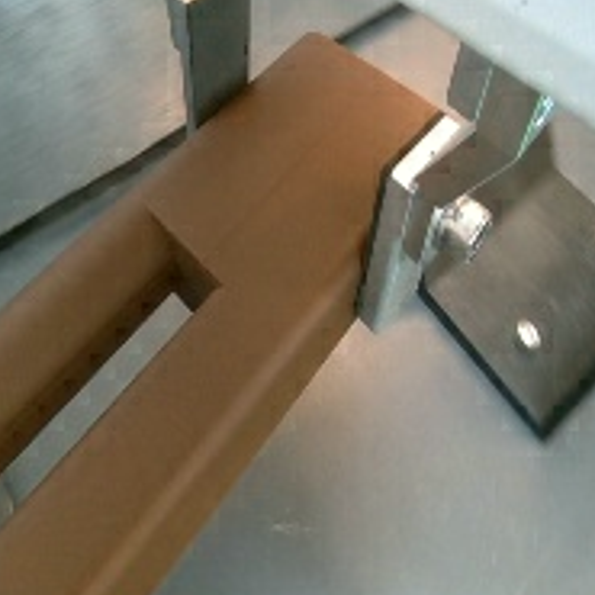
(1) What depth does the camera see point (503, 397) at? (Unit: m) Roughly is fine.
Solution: Somewhere near 0.25 m.
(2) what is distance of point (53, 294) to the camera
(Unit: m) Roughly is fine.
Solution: It's 0.12 m away.
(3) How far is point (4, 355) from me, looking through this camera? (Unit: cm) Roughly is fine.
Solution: Looks like 11 cm.
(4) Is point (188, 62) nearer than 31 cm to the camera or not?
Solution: Yes.
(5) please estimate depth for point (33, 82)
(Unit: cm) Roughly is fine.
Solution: Somewhere near 26 cm.
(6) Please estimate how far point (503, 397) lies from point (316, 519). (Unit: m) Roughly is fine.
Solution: Somewhere around 0.11 m.
